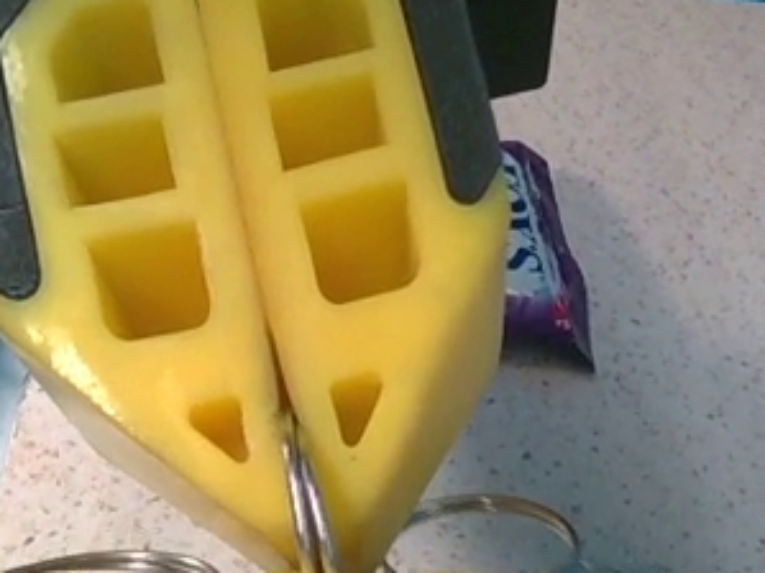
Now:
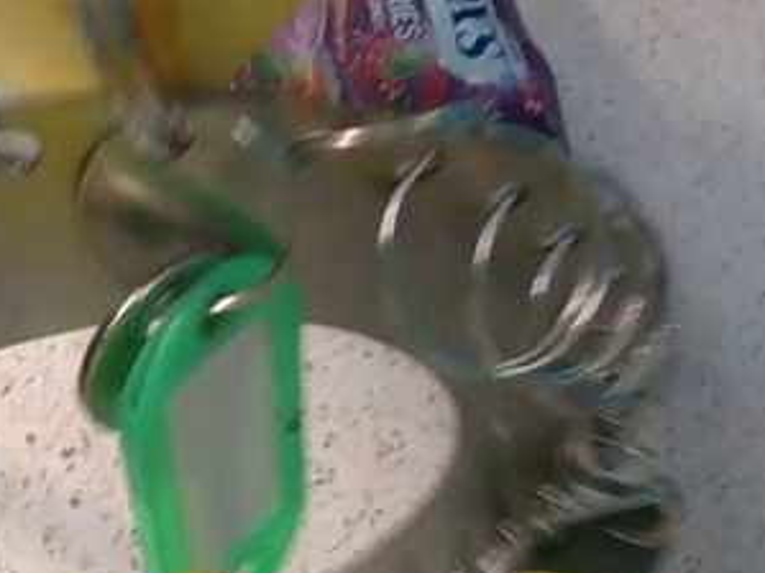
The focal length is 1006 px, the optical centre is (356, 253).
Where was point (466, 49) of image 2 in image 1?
[506, 260]
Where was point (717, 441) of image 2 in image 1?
out of view
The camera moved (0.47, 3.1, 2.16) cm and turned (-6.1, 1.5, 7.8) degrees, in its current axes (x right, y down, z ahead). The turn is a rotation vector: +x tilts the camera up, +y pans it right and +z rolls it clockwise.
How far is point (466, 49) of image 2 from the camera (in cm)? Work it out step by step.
Match in image 1: (506, 260)
Lens distortion: small
Without the rotation = (506, 260) rotated by (6.1, -1.5, -7.8) degrees = (472, 134)
Parallax in y = 134 - 49 = 85 px
Pixels from centre = 134 - 253 = -119 px
Depth = (focal length * move down - pixels from centre * move ahead) / parallax = (1006 * 3.1 - (-119) * 2.16) / 85 = (3118.6 - (-257.04)) / 85 = 3375.64 / 85 = 39.7 cm
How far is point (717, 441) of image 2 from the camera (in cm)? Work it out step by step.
Match in image 1: out of view, so can't triangulate
Depth by eye: about 32.0 cm
